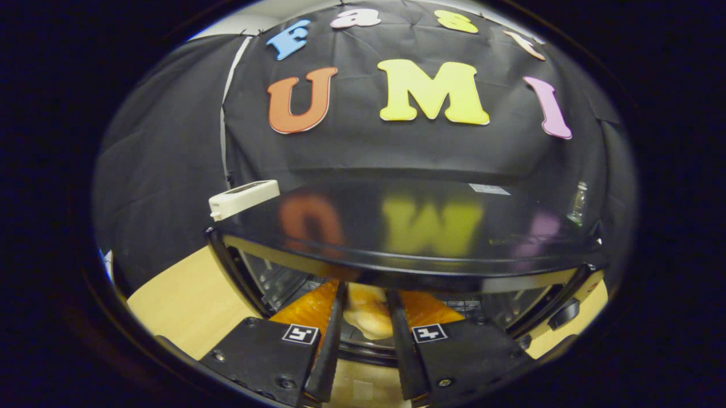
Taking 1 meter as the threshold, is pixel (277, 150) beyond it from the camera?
no
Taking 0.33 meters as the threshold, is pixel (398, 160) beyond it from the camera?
yes
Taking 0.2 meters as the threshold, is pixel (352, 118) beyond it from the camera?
yes
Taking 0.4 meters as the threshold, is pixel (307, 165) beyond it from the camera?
yes
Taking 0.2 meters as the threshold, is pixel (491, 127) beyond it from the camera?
yes
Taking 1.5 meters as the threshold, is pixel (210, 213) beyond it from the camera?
no
